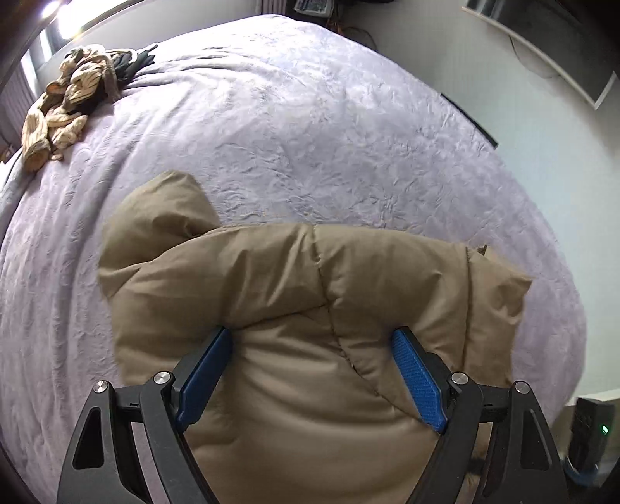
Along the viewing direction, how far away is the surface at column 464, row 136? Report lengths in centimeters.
That's 35.7cm.

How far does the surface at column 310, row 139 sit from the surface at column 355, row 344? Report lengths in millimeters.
About 304mm apart.

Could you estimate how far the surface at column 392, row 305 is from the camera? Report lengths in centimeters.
It's about 11.4cm away.

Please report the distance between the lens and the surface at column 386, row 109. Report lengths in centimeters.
The surface at column 386, row 109 sits about 37.3cm away.

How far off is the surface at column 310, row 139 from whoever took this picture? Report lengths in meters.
It's about 0.319m away.

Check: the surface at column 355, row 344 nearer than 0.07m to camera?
no

